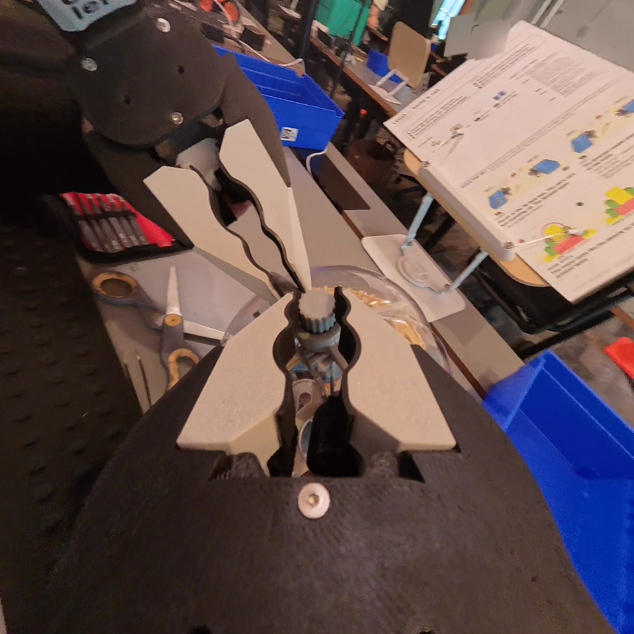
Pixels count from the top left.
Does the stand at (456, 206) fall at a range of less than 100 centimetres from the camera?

yes

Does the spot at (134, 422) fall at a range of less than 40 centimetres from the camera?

yes

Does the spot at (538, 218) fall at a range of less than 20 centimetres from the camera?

no

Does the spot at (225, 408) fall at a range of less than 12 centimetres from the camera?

yes

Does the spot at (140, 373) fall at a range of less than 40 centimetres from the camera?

yes

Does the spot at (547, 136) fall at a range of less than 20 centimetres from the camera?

no

